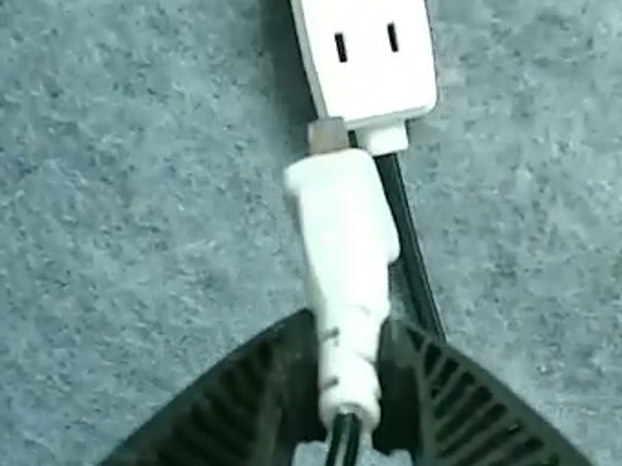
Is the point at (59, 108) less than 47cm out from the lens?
Yes.

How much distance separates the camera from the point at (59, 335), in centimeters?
21.4cm, roughly.

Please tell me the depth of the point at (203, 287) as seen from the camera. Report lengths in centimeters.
Its depth is about 21.2cm.

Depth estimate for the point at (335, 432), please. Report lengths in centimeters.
The camera is 11.4cm from the point at (335, 432).

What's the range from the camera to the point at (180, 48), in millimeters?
About 207mm.

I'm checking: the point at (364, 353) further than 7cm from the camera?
Yes.

